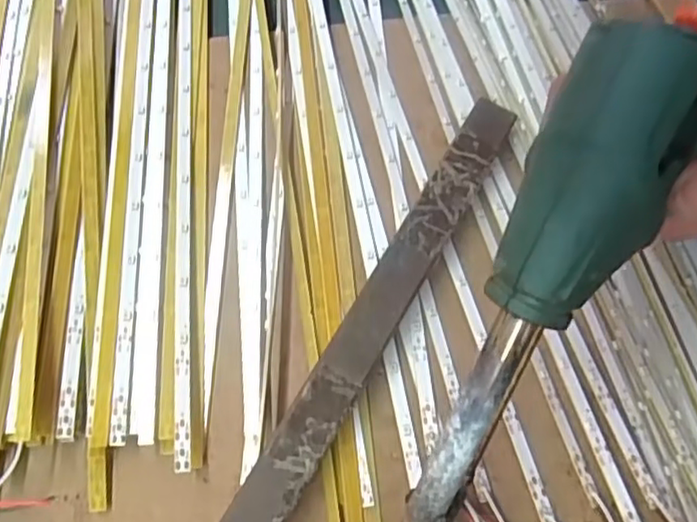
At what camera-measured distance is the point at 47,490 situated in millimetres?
248

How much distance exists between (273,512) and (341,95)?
191 millimetres

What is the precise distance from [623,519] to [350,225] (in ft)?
0.517

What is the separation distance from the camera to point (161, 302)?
0.266m

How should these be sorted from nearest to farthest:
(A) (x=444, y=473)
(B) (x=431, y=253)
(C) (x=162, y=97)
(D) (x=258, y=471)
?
1. (A) (x=444, y=473)
2. (D) (x=258, y=471)
3. (B) (x=431, y=253)
4. (C) (x=162, y=97)

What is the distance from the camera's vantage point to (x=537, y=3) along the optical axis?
1.093 ft

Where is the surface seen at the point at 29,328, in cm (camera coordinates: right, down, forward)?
(-12.5, 2.6, 24.6)

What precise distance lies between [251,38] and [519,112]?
0.459 ft

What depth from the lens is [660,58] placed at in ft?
0.537

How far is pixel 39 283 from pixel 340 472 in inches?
5.60

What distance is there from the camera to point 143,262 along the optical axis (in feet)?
0.896

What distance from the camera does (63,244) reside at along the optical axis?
10.58 inches

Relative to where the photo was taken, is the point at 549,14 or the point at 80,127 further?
the point at 549,14

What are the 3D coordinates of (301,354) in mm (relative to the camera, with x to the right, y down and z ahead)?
(-20, 39, 267)

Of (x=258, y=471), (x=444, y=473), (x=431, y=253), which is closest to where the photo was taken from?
(x=444, y=473)

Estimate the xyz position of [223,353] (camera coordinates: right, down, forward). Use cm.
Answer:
(-5.3, 3.9, 26.8)

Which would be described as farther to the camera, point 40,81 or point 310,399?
point 40,81

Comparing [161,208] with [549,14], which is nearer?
[161,208]

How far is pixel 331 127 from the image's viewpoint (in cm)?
30.5

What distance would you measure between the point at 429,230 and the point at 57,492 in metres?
0.182

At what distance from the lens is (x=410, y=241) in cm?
26.8

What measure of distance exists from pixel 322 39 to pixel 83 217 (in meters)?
0.146

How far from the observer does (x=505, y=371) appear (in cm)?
20.3
